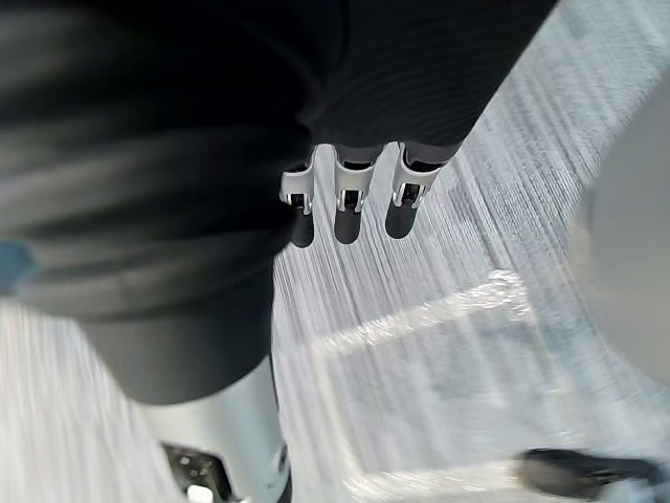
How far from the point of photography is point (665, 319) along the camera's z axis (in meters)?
0.391

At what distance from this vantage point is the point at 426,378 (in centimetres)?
56.4

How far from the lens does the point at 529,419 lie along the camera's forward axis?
0.475 m

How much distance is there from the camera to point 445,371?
0.546 metres

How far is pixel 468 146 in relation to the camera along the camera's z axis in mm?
535

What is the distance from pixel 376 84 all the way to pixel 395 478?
69.1 centimetres

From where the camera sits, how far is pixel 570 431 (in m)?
0.447

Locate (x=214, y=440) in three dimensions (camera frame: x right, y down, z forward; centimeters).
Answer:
(-2.2, 3.4, 6.1)

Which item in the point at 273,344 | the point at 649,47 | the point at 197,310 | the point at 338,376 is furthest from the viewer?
the point at 273,344

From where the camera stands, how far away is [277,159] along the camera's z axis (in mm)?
57

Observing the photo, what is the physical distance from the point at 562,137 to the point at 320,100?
557 mm

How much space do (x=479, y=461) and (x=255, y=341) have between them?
60.1cm

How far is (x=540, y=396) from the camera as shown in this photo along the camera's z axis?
469mm

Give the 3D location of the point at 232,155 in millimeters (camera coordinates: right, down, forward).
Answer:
(-15, -18, 50)

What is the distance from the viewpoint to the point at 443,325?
1.807ft

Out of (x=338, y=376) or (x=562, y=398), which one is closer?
(x=562, y=398)

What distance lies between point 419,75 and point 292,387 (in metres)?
0.752

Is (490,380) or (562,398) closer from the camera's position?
(562,398)

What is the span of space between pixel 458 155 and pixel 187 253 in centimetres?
58.4

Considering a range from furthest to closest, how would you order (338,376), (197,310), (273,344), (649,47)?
(273,344), (338,376), (649,47), (197,310)

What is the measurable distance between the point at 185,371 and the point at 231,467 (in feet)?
0.083

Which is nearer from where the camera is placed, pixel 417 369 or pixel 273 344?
pixel 417 369

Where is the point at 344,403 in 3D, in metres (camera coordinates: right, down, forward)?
(0.037, 0.289, 0.655)
